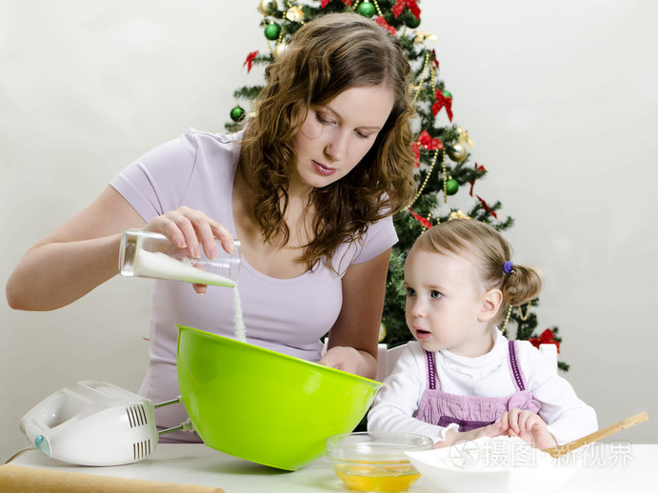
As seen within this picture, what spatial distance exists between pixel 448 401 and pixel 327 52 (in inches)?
27.4

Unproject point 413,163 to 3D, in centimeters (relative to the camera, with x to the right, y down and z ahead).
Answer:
(20, -19, 155)

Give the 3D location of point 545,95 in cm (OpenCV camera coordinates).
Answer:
(102, -72, 316)

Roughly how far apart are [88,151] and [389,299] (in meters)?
1.63

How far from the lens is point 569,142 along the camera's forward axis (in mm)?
3137

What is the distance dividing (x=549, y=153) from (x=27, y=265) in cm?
258

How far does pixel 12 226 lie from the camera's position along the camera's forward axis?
3057mm

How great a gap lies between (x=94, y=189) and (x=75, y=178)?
0.10 m

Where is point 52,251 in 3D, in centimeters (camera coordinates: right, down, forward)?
(-47, 1, 114)

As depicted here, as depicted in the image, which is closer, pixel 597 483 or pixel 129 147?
pixel 597 483

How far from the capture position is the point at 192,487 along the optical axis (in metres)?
0.69

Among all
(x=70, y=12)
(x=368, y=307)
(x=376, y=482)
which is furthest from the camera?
(x=70, y=12)

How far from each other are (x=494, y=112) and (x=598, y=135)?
49cm

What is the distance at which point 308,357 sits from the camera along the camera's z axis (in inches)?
58.5

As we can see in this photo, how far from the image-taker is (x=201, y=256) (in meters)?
0.93

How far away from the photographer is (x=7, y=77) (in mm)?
3026

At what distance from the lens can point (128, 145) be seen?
10.3 feet

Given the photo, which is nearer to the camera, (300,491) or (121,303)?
(300,491)

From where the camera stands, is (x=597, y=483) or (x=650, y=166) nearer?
(x=597, y=483)

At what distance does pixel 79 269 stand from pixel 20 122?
225 centimetres

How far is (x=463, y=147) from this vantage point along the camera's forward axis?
2.63 metres

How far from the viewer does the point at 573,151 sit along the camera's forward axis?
3.13 m

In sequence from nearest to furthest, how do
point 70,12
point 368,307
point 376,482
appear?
point 376,482, point 368,307, point 70,12
